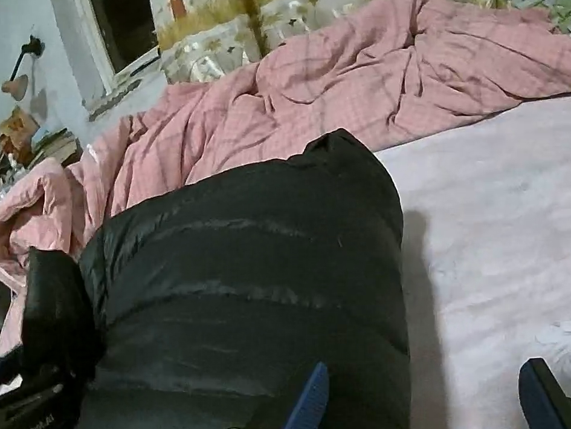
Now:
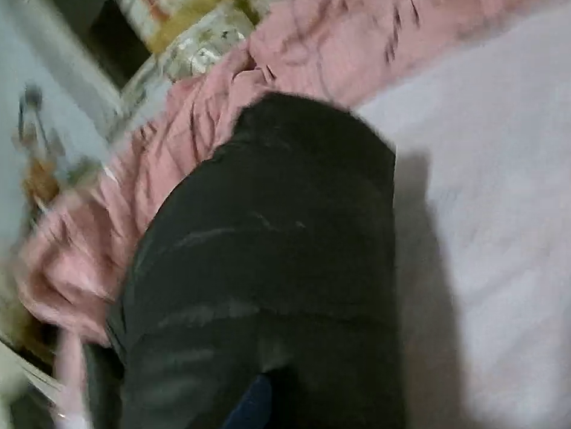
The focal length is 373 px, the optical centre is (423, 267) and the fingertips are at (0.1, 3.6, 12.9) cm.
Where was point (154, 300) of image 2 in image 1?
[174, 283]
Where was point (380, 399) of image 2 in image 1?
[398, 401]
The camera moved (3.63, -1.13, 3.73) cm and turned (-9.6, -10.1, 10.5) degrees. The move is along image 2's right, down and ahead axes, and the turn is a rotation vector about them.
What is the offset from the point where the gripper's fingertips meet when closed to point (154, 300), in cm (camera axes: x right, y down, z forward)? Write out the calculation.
Match in image 1: (174, 283)
Lens distortion: too large to triangulate
Depth ~ 13.2 cm
Right of the camera ~ -11.8 cm
Down from the camera ~ 1.4 cm
Offset = (right, down, depth) - fingertips = (-11.8, 1.4, 13.2) - (0.1, 3.6, 12.9) = (-11.9, -2.2, 0.3) cm
Between the fingers? no
